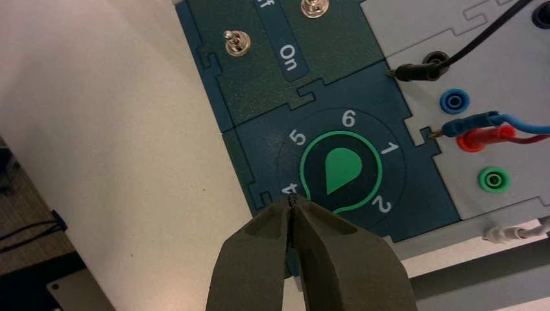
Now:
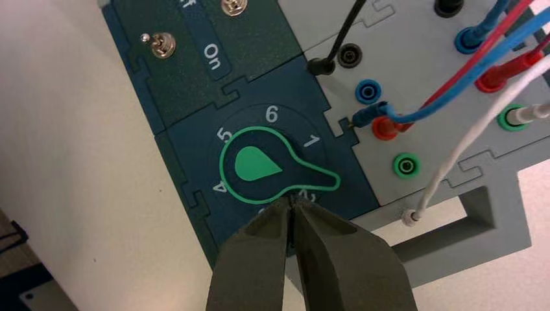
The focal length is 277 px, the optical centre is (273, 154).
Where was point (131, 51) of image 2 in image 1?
[202, 47]
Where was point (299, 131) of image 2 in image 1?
[377, 138]
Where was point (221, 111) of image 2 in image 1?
[295, 113]
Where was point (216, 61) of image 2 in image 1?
[293, 62]
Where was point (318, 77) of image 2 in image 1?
[400, 84]
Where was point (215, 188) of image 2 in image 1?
[283, 190]
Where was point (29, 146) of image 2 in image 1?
[74, 137]
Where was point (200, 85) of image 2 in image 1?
[274, 85]
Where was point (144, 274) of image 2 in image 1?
[182, 273]
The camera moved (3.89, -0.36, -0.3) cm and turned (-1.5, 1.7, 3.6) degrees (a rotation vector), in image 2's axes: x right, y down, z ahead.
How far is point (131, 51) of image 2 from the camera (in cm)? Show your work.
Same point in image 1: (202, 47)
Lens distortion: small
Without the rotation = (202, 47) rotated by (1.5, -1.7, -3.6) degrees = (185, 43)
Parallax in x = 185 - 131 = 54 px
Pixels from centre = 185 - 273 = -88 px
Depth = (focal length * move right - pixels from centre * move ahead) / parallax = (277 * 3.89 - (-88) * (-0.3)) / 54 = (1077.53 - 26.4) / 54 = 1051.13 / 54 = 19.5 cm
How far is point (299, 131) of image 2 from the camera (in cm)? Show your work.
Same point in image 1: (377, 138)
Lens distortion: small
Without the rotation = (377, 138) rotated by (1.5, -1.7, -3.6) degrees = (367, 125)
Parallax in x = 367 - 299 = 68 px
Pixels from centre = 367 - 273 = 94 px
Depth = (focal length * move right - pixels from centre * move ahead) / parallax = (277 * 3.89 - 94 * (-0.3)) / 68 = (1077.53 - (-28.2)) / 68 = 1105.73 / 68 = 16.3 cm
